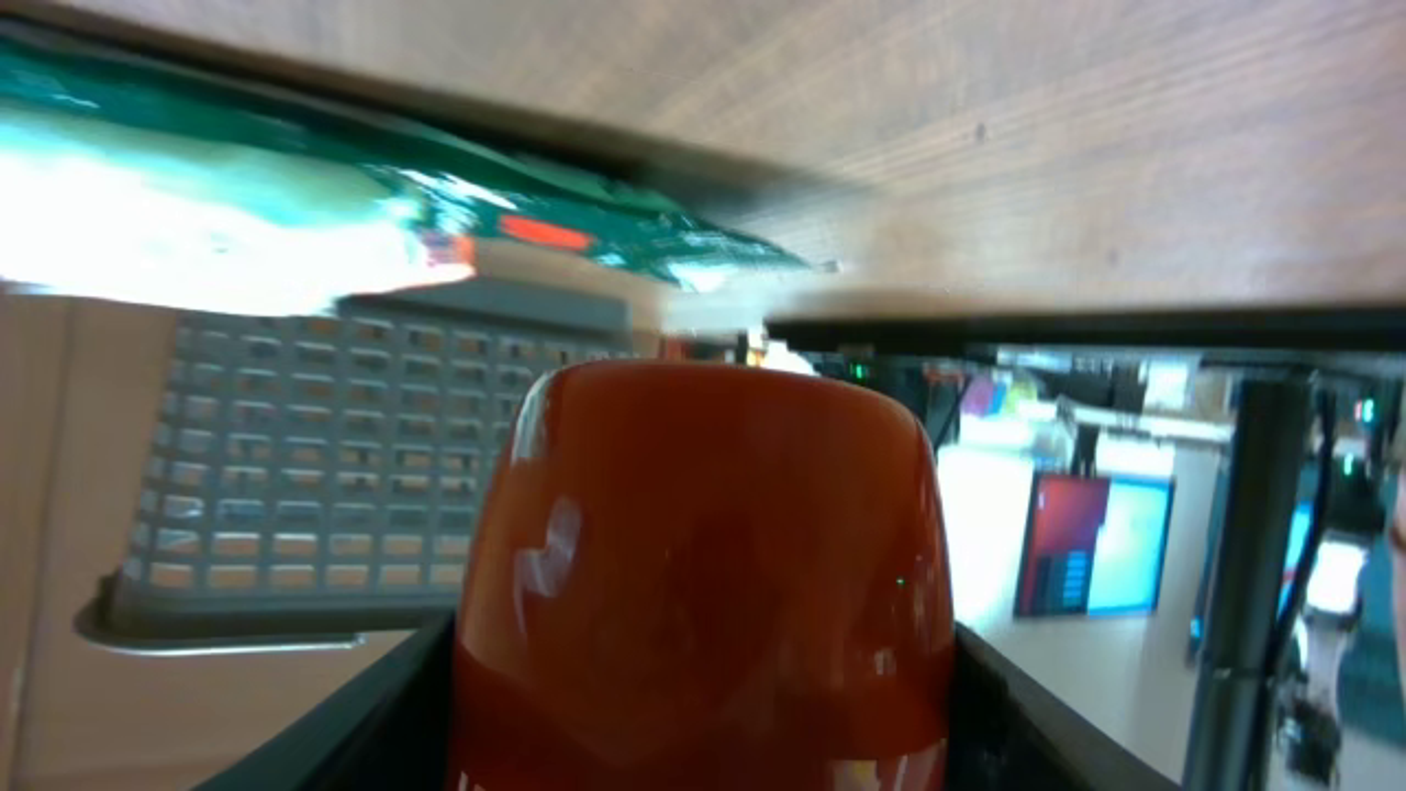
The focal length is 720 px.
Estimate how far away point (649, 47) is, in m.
0.123
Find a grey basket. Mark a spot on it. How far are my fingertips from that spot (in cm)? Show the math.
Where the fingertips would meet: pixel (694, 655), depth ≈ 9.5 cm
Grey basket: pixel (330, 438), depth ≈ 50.9 cm
Ahead = object depth - fingertip depth = 50.9 - 9.5 = 41.4 cm
Right of the fingertips ≈ -26.2 cm
Down from the fingertips ≈ -0.3 cm
Total distance = sqrt(ahead^2 + right^2 + down^2) = sqrt(41.4^2 + (-26.2)^2 + (-0.3)^2) = 49.0 cm
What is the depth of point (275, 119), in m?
0.157
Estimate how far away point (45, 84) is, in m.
0.146
